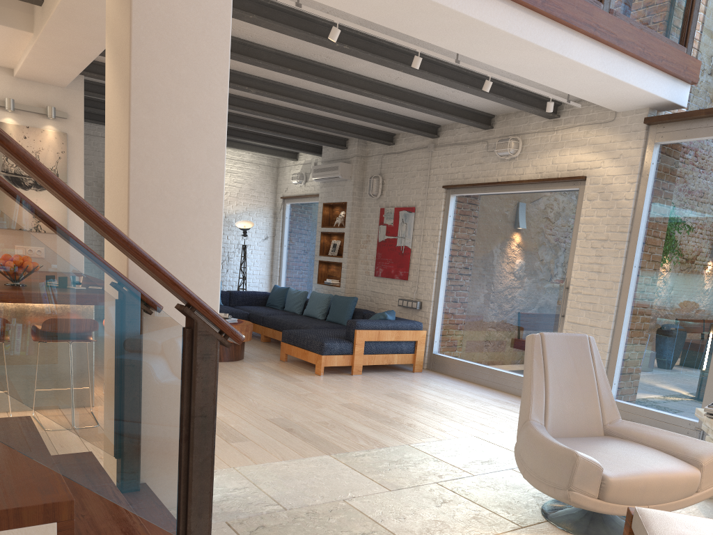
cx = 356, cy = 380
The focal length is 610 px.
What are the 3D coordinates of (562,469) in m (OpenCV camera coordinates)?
(0.99, 0.43, 2.93)

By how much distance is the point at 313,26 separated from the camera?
4.50m

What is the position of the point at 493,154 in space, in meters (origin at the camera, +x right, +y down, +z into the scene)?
(1.54, -2.54, 6.84)

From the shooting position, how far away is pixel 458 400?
6233 mm

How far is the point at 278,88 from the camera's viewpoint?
20.7 ft

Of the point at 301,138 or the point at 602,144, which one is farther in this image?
the point at 301,138

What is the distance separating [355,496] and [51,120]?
5.12m

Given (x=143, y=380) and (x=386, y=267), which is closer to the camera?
(x=143, y=380)

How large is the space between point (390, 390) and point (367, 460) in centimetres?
238

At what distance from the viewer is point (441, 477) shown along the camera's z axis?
154 inches

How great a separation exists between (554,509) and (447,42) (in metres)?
3.23

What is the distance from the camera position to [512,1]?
3.94 m

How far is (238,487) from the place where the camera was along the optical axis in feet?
11.4

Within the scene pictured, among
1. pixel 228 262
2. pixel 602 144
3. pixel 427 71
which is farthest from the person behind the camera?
pixel 228 262

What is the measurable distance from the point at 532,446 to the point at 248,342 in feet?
20.7

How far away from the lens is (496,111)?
665 centimetres

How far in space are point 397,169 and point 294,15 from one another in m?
3.99

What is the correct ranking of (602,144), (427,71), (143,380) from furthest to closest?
(602,144) → (427,71) → (143,380)

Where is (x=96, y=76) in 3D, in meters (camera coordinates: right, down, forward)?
(-2.61, -3.06, 6.10)

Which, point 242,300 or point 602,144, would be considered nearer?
point 602,144

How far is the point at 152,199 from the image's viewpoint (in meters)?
2.74

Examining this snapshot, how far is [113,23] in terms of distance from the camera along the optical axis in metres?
2.77

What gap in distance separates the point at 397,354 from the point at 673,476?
181 inches
